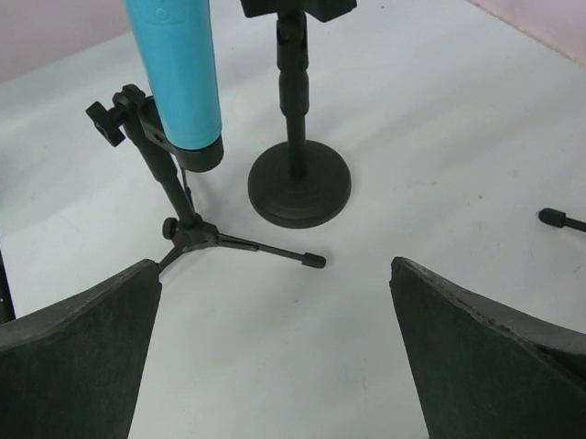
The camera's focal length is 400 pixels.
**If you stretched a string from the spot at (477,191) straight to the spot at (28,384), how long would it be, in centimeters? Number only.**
42.4

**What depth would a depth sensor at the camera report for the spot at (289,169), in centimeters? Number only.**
41.0

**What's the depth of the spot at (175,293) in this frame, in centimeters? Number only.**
37.0

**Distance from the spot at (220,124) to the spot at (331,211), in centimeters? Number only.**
20.7

